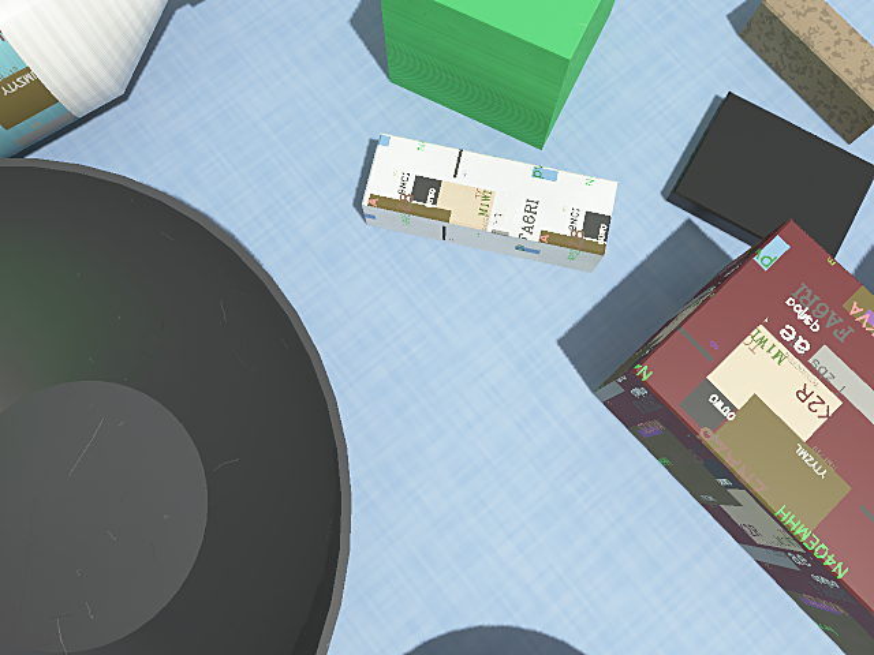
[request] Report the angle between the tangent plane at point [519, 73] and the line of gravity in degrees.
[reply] About 0°.
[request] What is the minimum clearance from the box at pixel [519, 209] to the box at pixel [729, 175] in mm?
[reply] About 24 mm.
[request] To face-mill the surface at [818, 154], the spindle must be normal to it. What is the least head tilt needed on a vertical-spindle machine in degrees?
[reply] About 0°.
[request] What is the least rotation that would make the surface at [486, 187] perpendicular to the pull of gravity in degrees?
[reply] About 0°.
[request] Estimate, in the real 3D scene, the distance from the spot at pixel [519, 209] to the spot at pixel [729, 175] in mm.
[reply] About 84 mm.
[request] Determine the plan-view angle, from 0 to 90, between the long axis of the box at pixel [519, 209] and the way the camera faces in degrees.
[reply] About 78°.
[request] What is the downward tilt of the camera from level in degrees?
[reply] About 78°.
